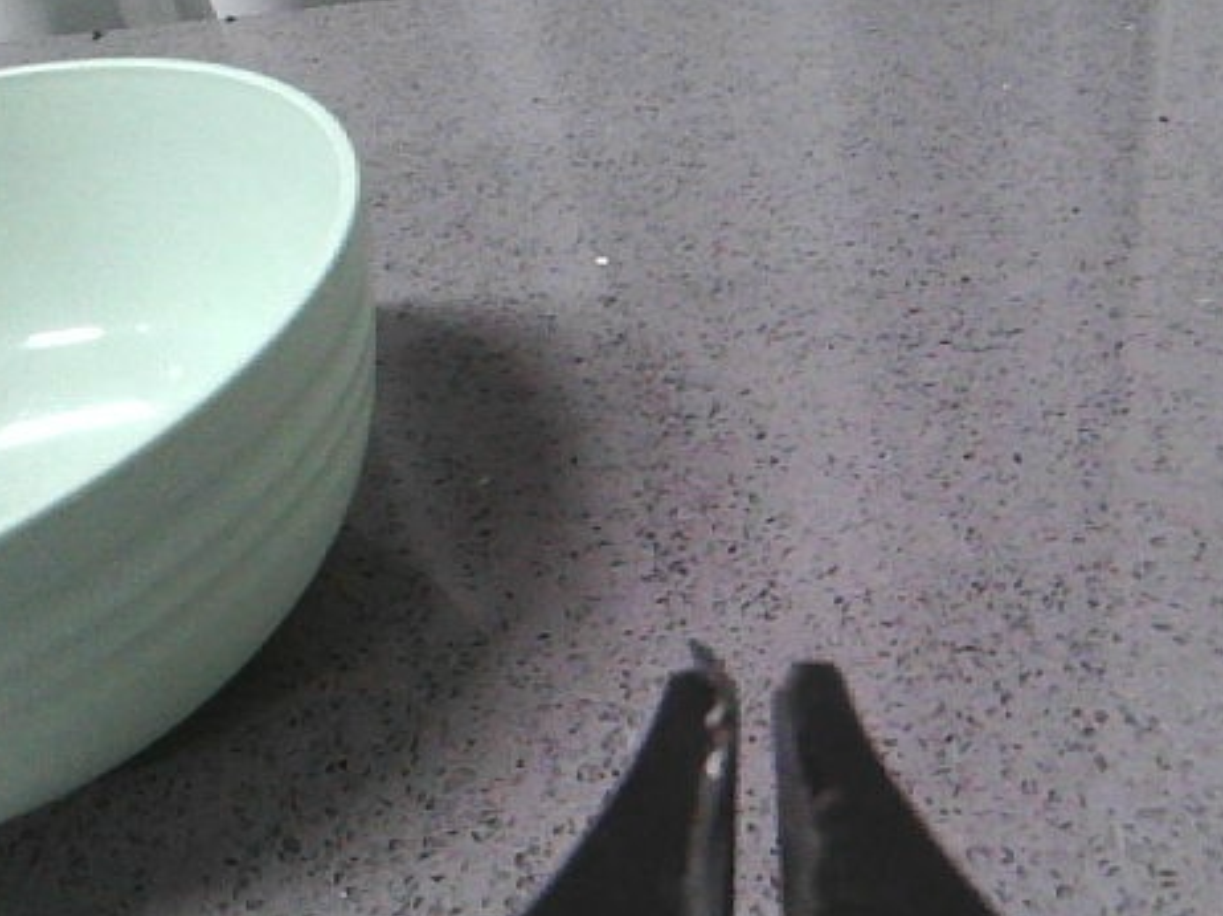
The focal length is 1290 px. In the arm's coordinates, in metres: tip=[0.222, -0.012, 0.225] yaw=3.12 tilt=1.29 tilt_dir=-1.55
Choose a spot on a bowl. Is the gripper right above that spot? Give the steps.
Bowl: at (67, 409)
Going straight down, the gripper lands: below the picture
Gap right in the picture: about -0.184 m
Gap up in the picture: about 0.197 m
Picture right, in the arm's axes = (cos(yaw), sin(yaw)) = (cos(3.12), sin(3.12)) = (-1.000, 0.022)
Picture up, in the arm's axes = (-sin(yaw), cos(yaw)) = (-0.022, -1.000)
Move = gap right * picture right + gap up * picture up = -0.184 * (-1.000, 0.022) + 0.197 * (-0.022, -1.000) = (0.180, -0.201) m
New position = tip + move = (0.222, -0.012) + (0.180, -0.201) = (0.402, -0.213) m
Length of the move = sqrt(0.180^2 + (-0.201)^2) = 0.270 m
Lined up (within 0.02 m)? 0.270 >= 0.02, so no
